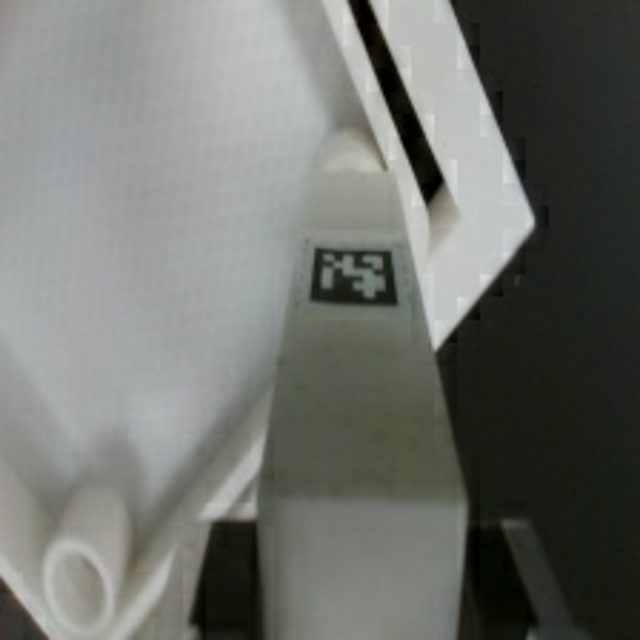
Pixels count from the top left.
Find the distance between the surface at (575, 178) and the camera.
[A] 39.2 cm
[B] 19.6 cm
B

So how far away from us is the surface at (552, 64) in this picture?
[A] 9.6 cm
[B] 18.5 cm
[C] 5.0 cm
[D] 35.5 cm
B

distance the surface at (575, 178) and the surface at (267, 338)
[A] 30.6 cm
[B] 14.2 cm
B

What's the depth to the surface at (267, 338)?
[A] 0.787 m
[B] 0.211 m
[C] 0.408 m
B

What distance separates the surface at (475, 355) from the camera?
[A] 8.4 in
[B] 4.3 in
A

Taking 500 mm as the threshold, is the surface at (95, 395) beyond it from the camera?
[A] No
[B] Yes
A

